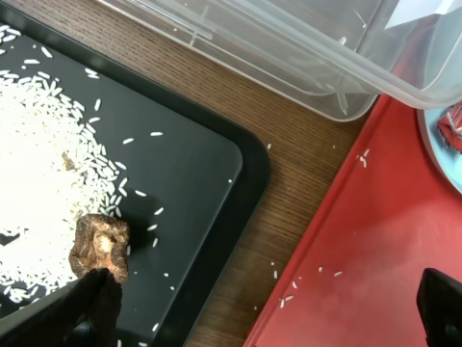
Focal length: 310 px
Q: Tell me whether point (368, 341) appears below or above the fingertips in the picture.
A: below
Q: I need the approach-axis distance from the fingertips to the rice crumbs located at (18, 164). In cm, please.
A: 9.0 cm
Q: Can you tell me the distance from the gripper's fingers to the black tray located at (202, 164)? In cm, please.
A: 11.9 cm
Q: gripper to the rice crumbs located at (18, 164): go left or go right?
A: left
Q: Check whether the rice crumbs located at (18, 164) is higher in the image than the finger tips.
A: yes
